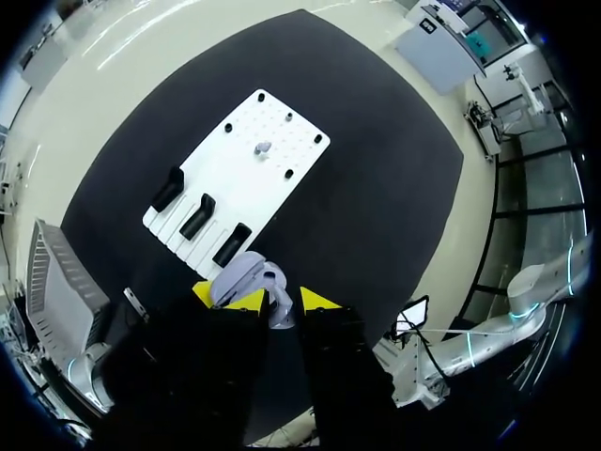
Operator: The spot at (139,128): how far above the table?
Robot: 0.000 m
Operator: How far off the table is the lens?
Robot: 0.289 m
